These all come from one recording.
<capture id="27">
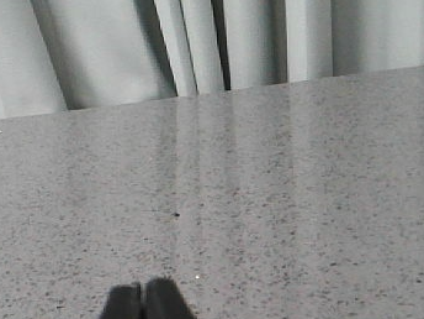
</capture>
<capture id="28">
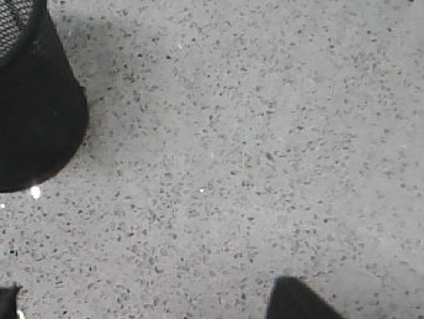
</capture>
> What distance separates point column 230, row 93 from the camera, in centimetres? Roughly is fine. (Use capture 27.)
I'd estimate 58 cm.
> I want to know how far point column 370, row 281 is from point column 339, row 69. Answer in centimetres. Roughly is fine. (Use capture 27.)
37 cm or so.
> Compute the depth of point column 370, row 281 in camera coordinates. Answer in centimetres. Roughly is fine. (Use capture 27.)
29 cm.
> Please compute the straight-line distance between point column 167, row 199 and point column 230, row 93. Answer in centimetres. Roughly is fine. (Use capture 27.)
About 22 cm.
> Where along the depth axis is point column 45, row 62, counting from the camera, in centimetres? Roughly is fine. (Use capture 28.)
Around 24 cm.
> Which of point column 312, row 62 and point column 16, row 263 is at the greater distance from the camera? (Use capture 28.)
point column 312, row 62
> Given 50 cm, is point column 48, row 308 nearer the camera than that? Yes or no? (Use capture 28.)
Yes
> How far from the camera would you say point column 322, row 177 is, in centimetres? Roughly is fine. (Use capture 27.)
Around 40 cm.
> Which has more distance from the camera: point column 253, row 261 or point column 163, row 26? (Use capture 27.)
It's point column 163, row 26.
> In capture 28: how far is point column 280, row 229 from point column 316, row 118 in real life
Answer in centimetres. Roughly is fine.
6 cm or so.
